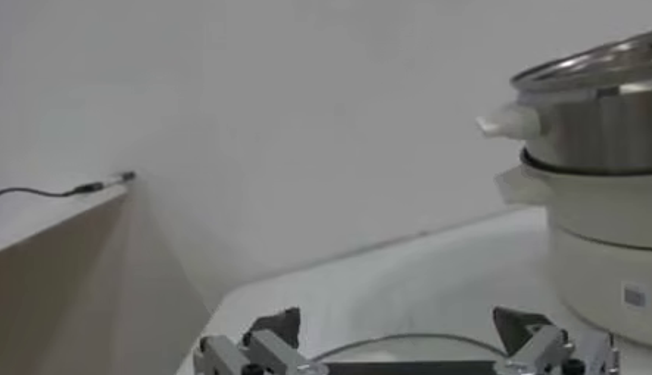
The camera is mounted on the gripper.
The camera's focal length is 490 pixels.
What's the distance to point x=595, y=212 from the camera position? In this image, the depth of point x=595, y=212 is roughly 33.9 centimeters.
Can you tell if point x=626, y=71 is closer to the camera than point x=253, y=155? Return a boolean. True
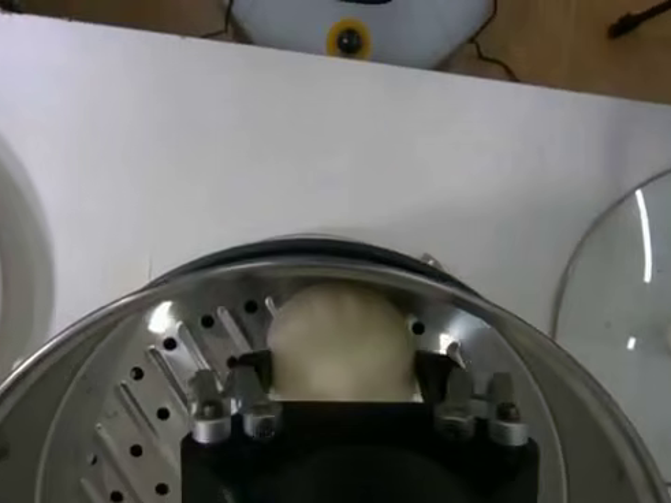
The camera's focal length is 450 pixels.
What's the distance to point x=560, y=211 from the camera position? In this image, the depth of point x=560, y=211 is roughly 38.0 centimeters.
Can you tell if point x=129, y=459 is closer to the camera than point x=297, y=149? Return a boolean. True
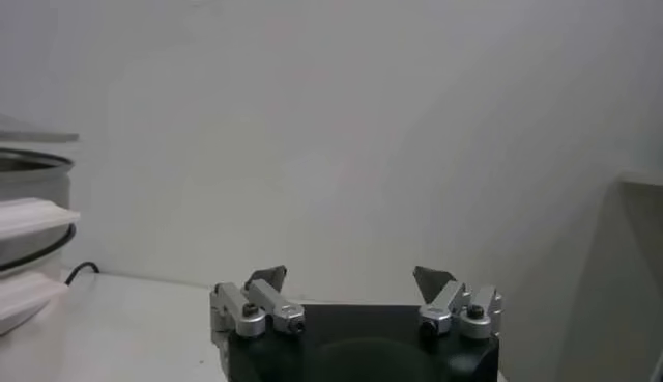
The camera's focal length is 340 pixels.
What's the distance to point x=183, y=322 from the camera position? In this image, the depth of point x=183, y=322 is roughly 47.1 centimeters.
